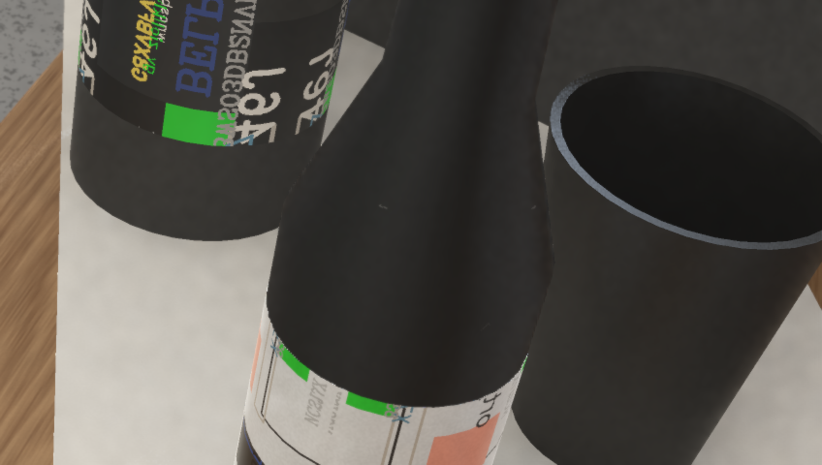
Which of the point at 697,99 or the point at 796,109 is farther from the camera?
the point at 796,109

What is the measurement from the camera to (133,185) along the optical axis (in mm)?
549

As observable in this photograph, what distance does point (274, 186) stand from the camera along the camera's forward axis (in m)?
0.559

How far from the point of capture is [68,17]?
65.7cm

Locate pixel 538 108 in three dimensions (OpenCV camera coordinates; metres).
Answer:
(0.052, -0.051, 0.663)

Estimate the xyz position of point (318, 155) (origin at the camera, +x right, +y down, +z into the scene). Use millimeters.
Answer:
(-19, -16, 342)

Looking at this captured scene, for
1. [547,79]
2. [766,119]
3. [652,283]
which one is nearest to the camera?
[652,283]

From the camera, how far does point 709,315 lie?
45.0cm

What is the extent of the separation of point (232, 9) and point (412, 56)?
7.96 inches

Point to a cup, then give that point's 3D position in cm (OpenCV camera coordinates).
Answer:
(653, 286), at (6.6, 1.5, 44.6)

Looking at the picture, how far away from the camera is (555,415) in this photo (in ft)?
1.625

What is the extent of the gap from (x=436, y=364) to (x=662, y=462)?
183mm

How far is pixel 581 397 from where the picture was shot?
0.484 m

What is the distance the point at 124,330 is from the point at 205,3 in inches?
4.17

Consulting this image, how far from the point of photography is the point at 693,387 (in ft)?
1.552

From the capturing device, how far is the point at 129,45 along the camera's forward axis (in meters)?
0.521

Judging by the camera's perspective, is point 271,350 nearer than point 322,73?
Yes

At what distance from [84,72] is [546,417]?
7.58 inches
